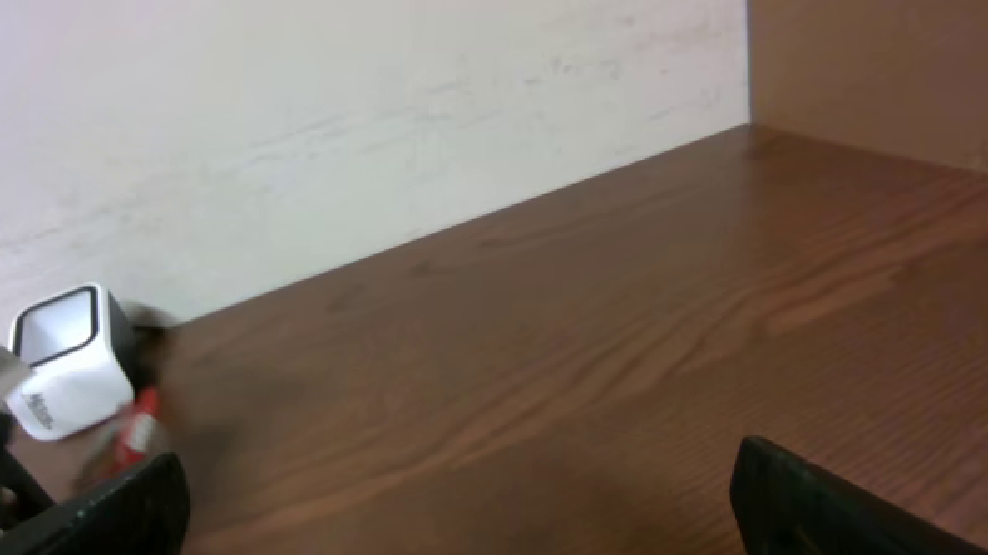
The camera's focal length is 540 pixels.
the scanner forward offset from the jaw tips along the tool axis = 29 cm
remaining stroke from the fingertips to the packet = 27 cm
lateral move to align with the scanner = left: 31 cm
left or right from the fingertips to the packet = left
